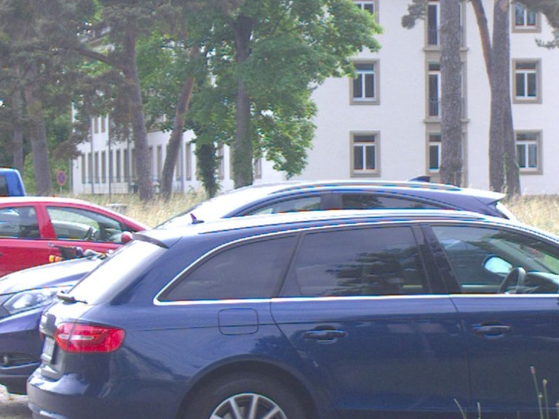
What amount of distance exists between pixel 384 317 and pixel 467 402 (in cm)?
61

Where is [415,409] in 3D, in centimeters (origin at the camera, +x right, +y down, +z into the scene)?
(70, 102, 1285)

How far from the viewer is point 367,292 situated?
511 inches

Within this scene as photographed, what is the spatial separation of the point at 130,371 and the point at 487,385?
72.2 inches

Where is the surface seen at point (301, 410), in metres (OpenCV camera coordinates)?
(0.11, 1.02, 12.80)

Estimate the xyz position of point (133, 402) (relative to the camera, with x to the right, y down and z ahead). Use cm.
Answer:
(-74, 97, 1264)

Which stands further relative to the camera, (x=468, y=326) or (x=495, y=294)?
(x=495, y=294)

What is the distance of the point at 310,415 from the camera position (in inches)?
499

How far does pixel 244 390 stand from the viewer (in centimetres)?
1272

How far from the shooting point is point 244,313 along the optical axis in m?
12.8

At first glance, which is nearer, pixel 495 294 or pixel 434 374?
pixel 434 374

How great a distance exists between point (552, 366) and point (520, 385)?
19 centimetres

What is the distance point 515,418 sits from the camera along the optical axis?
12859 mm

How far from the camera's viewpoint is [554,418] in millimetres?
12876

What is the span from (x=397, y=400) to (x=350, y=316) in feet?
1.60

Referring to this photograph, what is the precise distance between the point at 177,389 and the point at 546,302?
2.43 m

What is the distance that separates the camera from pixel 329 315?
509 inches

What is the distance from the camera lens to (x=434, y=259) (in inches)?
510

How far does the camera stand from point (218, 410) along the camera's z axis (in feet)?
41.6

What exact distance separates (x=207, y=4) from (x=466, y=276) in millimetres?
57030

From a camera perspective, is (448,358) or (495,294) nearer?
(448,358)
